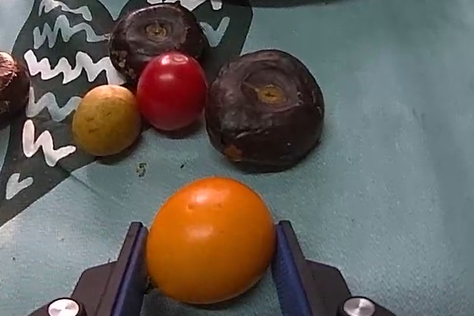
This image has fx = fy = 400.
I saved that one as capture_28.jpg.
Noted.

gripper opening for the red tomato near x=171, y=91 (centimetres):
2.7
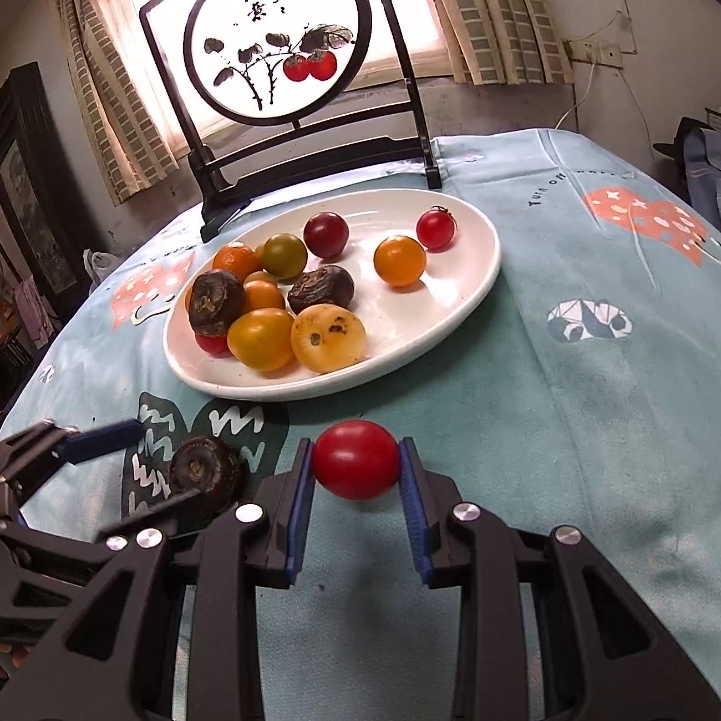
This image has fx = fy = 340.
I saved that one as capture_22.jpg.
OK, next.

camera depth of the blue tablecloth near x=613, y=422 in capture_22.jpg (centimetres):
11.9
